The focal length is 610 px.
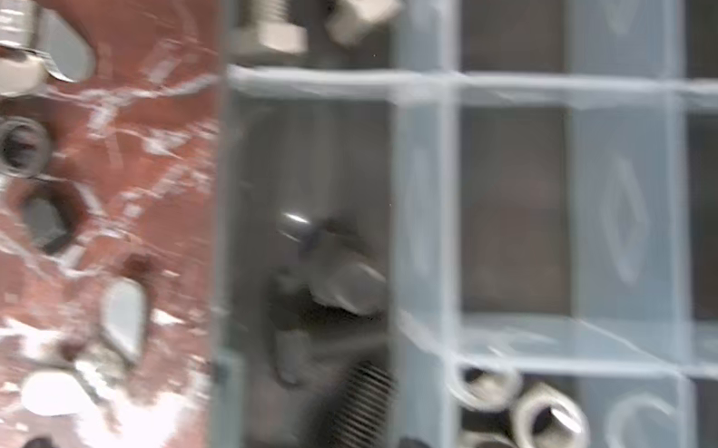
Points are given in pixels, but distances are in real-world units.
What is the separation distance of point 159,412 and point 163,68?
0.387ft

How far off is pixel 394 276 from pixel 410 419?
0.045 meters

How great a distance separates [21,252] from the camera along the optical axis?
0.211 m

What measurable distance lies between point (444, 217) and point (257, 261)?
7.7 centimetres

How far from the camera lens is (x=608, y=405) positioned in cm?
23.3

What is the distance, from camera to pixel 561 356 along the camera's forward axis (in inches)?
7.71

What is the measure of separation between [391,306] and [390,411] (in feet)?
0.104

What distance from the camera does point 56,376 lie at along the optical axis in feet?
0.683

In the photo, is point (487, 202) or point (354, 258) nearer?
point (354, 258)

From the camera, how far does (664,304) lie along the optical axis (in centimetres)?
20.1

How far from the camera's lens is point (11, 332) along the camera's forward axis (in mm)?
213

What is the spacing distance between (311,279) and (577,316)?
9.7 cm

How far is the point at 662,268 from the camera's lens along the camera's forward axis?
202 mm

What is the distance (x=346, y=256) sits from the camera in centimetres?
20.6

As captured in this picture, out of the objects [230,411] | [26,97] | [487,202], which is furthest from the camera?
[487,202]

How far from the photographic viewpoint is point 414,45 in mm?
203

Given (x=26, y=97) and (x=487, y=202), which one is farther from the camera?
(x=487, y=202)

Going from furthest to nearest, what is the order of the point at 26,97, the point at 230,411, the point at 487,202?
the point at 487,202 → the point at 26,97 → the point at 230,411

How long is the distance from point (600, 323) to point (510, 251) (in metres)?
0.034

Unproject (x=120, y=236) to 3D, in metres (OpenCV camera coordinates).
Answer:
(-0.089, 0.005, 0.218)

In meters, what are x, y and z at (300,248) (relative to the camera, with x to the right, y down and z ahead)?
(-0.023, 0.007, 0.231)

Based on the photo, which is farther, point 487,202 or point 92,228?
point 487,202

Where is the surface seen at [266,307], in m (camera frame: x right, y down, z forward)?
(-0.036, 0.028, 0.230)
